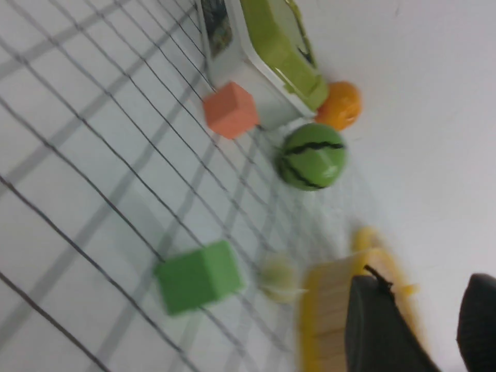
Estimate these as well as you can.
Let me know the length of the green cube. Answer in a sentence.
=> Measured along its longest side, the green cube is about 0.047 m.
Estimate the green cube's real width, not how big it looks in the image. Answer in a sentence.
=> Edge to edge, the green cube spans 0.031 m.
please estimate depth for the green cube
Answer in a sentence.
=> The distance from the camera to the green cube is 0.269 m.
